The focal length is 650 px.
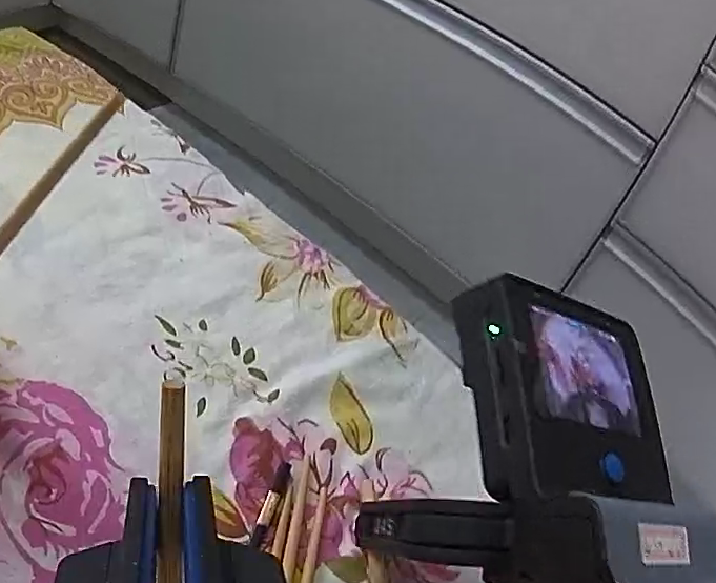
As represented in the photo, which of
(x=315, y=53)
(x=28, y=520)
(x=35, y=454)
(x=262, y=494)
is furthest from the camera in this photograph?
(x=315, y=53)

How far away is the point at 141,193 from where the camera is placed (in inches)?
18.13

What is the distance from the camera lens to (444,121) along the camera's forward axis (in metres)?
0.822

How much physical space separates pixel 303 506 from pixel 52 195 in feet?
0.932

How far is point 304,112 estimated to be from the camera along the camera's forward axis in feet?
3.106

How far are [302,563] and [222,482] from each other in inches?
2.38

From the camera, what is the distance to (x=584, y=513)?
15.9 centimetres

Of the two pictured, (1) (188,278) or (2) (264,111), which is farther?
(2) (264,111)

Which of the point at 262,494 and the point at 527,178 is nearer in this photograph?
the point at 262,494

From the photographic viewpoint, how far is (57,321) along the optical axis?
14.05 inches

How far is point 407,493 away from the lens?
0.360 m

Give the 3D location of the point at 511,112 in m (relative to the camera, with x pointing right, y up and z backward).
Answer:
(0.196, 0.216, -0.763)

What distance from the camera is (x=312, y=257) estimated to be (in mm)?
473

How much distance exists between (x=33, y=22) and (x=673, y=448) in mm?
1393

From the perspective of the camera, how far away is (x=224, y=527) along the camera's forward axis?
30.7 centimetres

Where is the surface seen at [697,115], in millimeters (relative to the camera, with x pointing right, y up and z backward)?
(385, 191, -626)

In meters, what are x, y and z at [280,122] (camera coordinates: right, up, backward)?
(-0.113, 0.262, -0.985)

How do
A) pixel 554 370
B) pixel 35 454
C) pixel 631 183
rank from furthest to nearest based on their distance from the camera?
pixel 631 183
pixel 35 454
pixel 554 370

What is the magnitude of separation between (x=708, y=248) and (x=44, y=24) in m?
1.286

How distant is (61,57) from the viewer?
22.05 inches

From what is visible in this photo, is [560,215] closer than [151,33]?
Yes

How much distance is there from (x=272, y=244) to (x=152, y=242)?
0.087m

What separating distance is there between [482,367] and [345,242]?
81.5 cm
